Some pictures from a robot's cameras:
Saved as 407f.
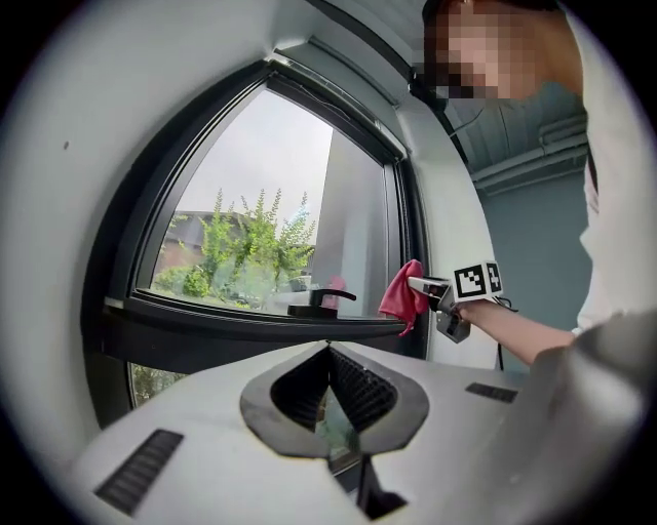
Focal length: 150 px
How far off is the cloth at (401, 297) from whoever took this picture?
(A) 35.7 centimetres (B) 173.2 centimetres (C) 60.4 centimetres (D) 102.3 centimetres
(A) 35.7 centimetres
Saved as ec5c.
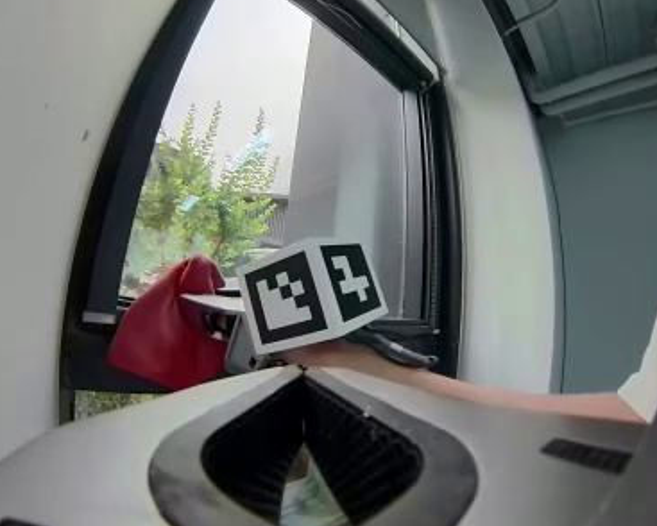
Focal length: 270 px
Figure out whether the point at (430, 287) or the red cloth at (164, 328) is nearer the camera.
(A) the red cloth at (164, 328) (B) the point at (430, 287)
(A) the red cloth at (164, 328)
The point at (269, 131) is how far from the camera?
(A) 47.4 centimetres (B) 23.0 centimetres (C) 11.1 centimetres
(A) 47.4 centimetres
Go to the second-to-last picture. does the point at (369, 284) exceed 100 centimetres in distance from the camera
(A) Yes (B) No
(B) No
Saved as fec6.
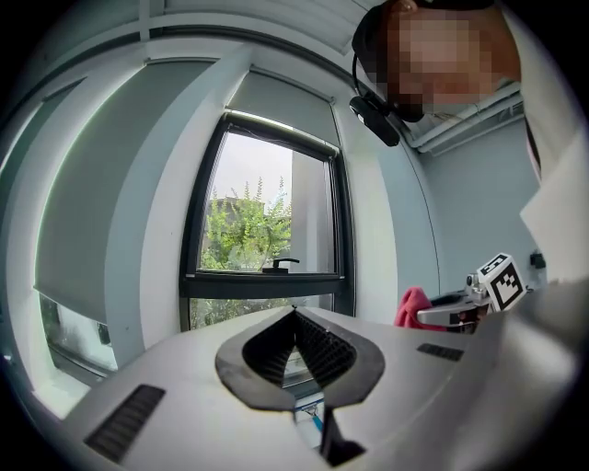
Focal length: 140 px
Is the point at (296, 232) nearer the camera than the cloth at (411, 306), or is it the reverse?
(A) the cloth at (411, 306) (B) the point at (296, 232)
(A) the cloth at (411, 306)
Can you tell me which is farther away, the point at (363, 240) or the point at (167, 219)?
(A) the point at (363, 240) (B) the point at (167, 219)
(A) the point at (363, 240)
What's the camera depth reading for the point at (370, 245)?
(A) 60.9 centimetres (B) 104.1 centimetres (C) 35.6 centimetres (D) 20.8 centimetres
(A) 60.9 centimetres
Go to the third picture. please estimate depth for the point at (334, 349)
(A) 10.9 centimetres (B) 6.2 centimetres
(B) 6.2 centimetres
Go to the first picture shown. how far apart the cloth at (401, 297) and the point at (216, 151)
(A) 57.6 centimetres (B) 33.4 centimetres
(A) 57.6 centimetres
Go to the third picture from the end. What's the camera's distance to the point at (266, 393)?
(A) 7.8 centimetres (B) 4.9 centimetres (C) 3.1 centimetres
(B) 4.9 centimetres
